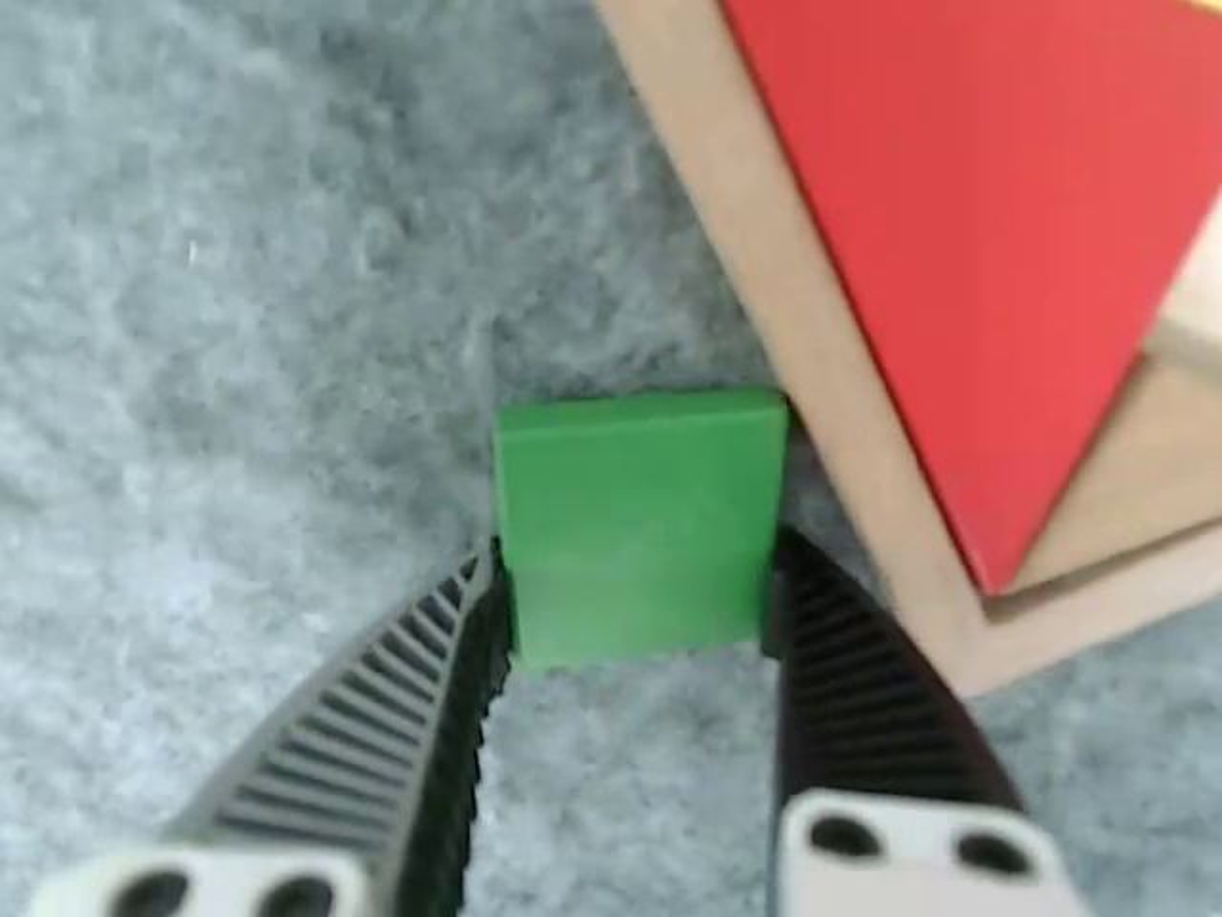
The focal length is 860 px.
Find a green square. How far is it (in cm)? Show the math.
Location: (638, 501)
Opposite edges: (503, 539), (775, 513)
Span in the image = √((775 − 503)² + (539 − 513)²) = 273 px
Physical span ≈ 3.3 cm
Depth = focal length × physical span / span in the image = 860 × 3.3 / 273 = 10.4 cm
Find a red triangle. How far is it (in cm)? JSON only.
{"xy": [1007, 161], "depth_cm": 8.8}
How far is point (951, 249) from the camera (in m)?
0.092
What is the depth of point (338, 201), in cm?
9.3
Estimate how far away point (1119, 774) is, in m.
0.133
